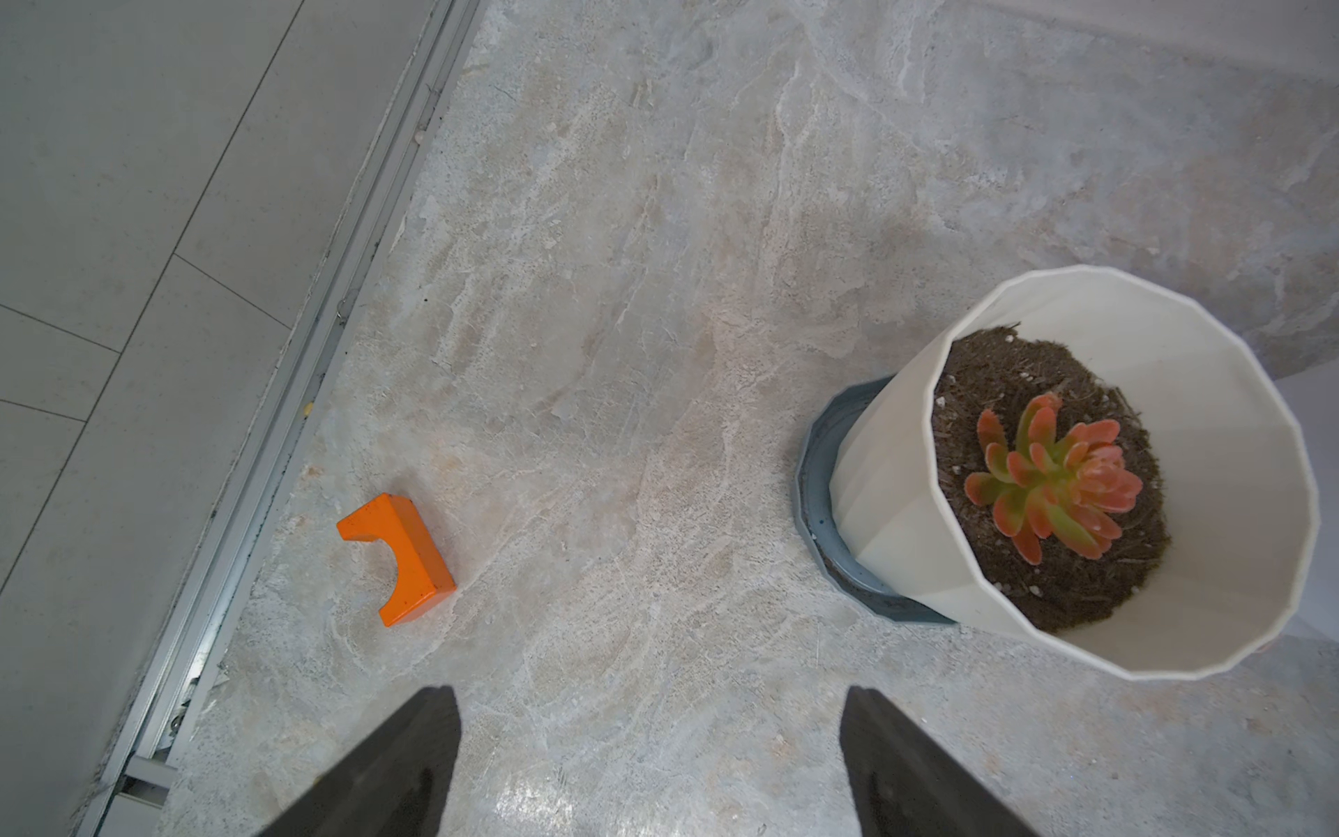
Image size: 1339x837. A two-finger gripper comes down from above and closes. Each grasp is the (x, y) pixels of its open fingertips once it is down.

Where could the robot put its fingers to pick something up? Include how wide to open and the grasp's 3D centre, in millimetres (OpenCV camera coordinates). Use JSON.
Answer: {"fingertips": [[393, 572], [450, 534]], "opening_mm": 35, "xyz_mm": [-130, 60, 267]}

